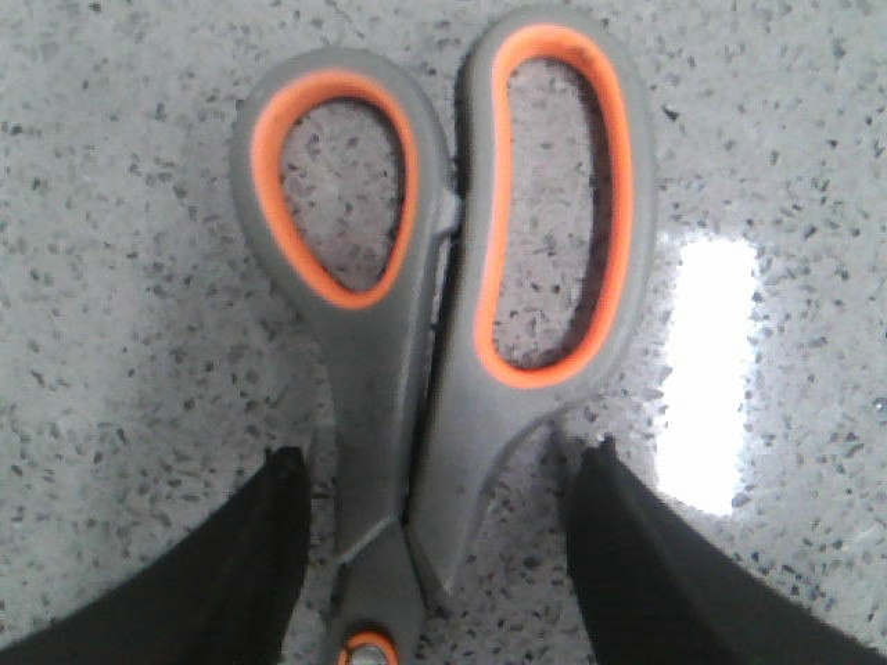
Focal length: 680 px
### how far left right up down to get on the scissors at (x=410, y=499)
Left 0.006 m; down 0.004 m.

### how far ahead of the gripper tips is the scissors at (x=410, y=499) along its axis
0.005 m.

